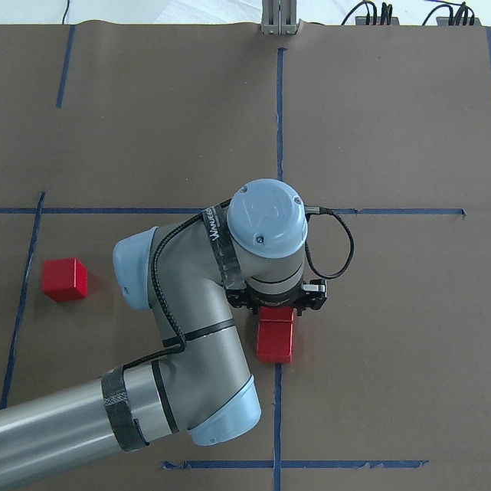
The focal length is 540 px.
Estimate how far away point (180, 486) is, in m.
0.744
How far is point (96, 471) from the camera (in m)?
0.749
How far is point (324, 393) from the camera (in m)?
0.794
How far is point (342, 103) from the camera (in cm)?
97.6
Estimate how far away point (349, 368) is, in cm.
80.3
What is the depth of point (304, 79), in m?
0.992
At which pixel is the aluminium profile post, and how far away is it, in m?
(279, 17), 0.993 m
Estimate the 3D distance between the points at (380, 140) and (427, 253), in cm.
22.6
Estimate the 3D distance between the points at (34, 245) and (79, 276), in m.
0.119
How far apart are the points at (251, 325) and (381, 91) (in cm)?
49.9
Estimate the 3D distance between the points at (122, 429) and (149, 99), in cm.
67.6
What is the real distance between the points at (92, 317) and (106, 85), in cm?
44.2
